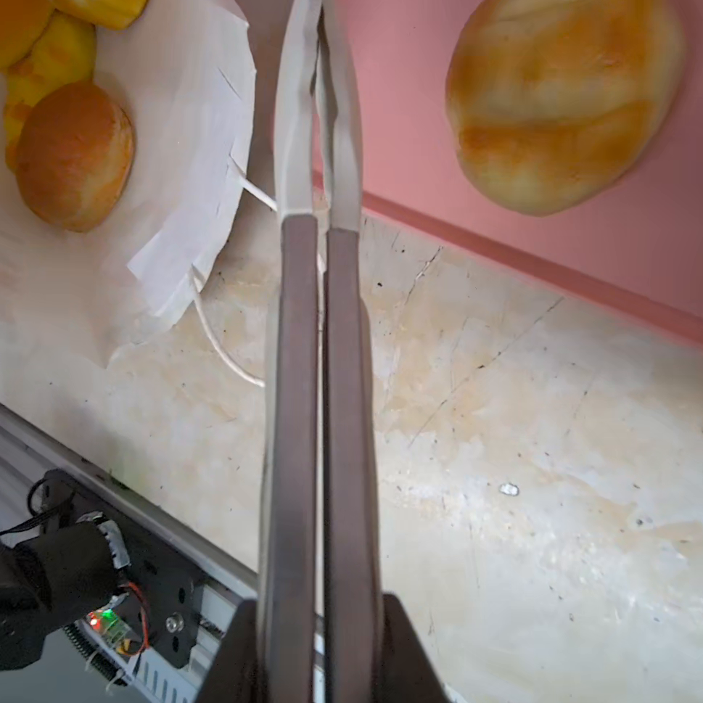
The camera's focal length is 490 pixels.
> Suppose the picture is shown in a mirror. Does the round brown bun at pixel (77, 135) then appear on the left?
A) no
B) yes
A)
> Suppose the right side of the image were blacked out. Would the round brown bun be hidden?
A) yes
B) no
B)
